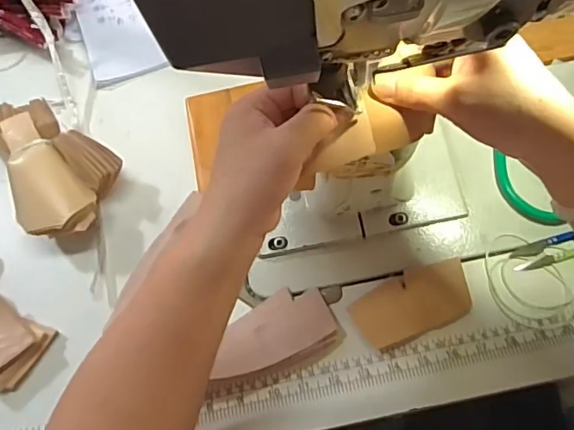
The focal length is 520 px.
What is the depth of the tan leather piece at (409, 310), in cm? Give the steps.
Edges: (356, 327), (466, 280)
Physical size ≈ 10.6 cm
Size in pixels = √((466 − 356)² + (327 − 280)²) = 120 px
Depth = focal length × physical size ÷ size in pixels = 520 × 10.6 ÷ 120 = 45.9 cm
